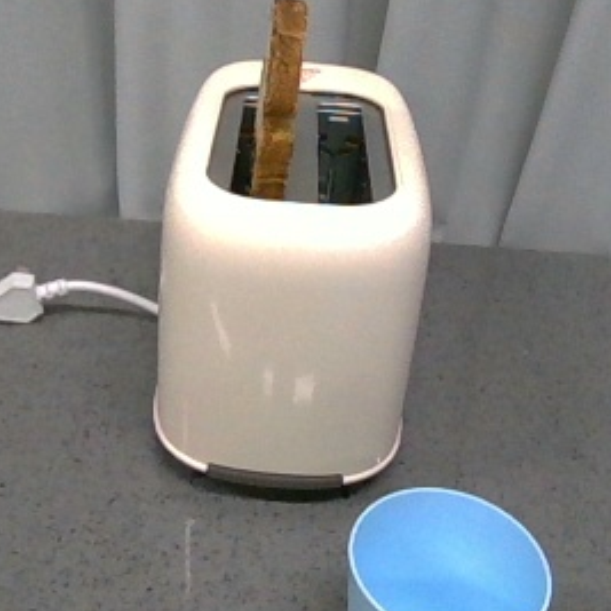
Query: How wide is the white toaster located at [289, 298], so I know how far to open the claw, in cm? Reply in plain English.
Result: The white toaster located at [289, 298] has a width of 12.3 centimeters.
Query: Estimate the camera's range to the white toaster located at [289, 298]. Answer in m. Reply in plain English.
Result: From the viewpoint of this photo, the white toaster located at [289, 298] is 0.416 meters away.
